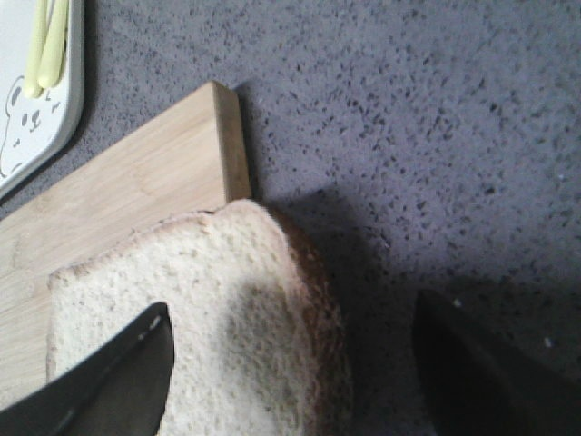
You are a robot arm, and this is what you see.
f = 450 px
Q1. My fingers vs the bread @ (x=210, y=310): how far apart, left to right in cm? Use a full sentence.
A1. The TCP must translate sideways to align with the bread @ (x=210, y=310), by 2.8 cm to the left.

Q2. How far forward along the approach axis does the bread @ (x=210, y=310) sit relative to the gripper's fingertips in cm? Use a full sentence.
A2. The forward offset of the bread @ (x=210, y=310) from the gripper's fingertips along the approach axis is 2.6 cm.

